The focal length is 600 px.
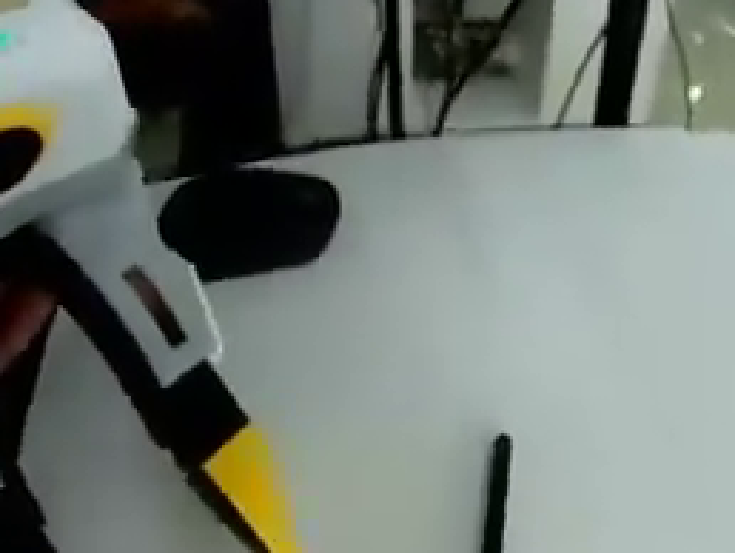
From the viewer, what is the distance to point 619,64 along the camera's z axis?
497 millimetres

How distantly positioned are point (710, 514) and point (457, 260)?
16.4cm

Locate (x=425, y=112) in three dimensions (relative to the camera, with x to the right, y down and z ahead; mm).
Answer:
(178, -553, 1974)

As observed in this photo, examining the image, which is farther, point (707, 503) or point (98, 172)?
point (707, 503)

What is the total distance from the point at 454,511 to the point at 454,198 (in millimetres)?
185

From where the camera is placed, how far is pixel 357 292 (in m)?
0.28

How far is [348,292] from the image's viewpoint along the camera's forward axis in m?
0.28

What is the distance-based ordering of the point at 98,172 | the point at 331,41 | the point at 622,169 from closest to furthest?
1. the point at 98,172
2. the point at 622,169
3. the point at 331,41

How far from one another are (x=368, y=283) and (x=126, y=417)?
0.410ft

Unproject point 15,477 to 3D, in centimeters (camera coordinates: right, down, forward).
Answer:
(-9.9, 4.8, 13.8)

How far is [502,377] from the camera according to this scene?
0.23 meters

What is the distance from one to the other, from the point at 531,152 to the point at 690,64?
274.7 cm

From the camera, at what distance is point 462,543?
0.18 metres

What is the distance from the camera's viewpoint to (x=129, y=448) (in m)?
0.23

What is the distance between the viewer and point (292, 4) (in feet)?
4.67

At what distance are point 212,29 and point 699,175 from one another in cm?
121.7

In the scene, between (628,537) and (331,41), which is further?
(331,41)

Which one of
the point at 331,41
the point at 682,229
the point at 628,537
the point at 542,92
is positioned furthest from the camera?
the point at 542,92

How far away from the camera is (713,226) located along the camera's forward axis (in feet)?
0.98

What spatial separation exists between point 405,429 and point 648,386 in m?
0.10

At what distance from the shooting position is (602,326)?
24.9 centimetres

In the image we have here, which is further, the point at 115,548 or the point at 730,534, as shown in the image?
the point at 115,548

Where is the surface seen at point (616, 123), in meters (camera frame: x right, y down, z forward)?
(0.229, -0.153, 0.529)
